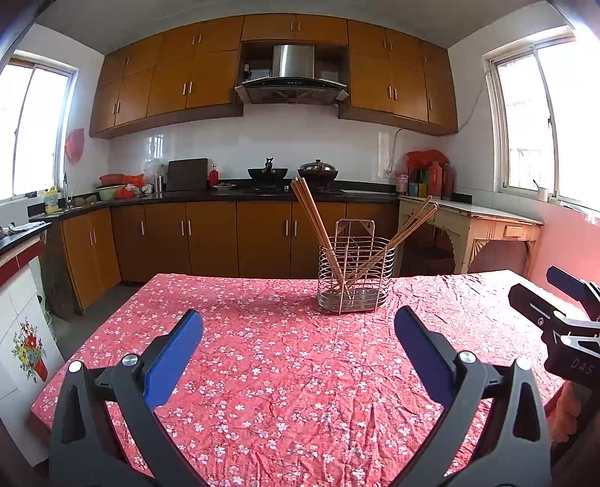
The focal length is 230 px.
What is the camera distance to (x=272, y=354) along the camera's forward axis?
312mm

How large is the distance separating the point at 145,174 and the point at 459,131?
3.099m

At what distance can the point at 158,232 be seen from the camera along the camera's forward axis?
1529 mm

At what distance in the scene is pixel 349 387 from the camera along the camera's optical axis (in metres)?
0.251

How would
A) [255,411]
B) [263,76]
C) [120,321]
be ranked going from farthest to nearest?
1. [263,76]
2. [120,321]
3. [255,411]

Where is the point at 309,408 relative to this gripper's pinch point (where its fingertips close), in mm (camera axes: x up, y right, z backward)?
(-157, 12, -89)

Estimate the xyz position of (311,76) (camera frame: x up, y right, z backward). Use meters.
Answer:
(1.368, 0.094, -1.532)

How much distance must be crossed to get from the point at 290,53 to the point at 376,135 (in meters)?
1.120

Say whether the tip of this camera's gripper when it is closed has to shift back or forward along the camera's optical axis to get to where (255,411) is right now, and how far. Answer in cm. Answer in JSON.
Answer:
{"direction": "forward", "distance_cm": 8.0}

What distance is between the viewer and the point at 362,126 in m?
1.954

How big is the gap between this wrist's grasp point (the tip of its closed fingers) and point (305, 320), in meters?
0.294

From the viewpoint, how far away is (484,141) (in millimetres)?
1321

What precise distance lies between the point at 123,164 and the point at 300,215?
2055 mm

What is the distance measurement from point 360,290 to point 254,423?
1.208 ft

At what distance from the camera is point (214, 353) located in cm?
30.0

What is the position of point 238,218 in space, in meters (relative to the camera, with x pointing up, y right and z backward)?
(0.172, -0.421, -1.549)

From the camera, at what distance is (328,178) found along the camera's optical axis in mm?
1736

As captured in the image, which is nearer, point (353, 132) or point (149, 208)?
point (149, 208)

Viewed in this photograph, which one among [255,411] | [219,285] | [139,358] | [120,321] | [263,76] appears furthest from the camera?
[263,76]

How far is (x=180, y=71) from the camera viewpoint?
4.468 ft

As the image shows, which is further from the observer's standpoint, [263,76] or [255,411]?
[263,76]

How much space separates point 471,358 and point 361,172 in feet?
7.210

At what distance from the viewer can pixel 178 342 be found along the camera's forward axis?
0.083 m

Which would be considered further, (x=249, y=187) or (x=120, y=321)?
(x=249, y=187)

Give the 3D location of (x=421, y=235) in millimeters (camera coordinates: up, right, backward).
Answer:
(63, 946, -1625)

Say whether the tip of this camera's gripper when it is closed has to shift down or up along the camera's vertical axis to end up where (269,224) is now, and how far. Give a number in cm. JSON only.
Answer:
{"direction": "up", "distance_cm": 16.7}

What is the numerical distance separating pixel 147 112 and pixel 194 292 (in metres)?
1.902
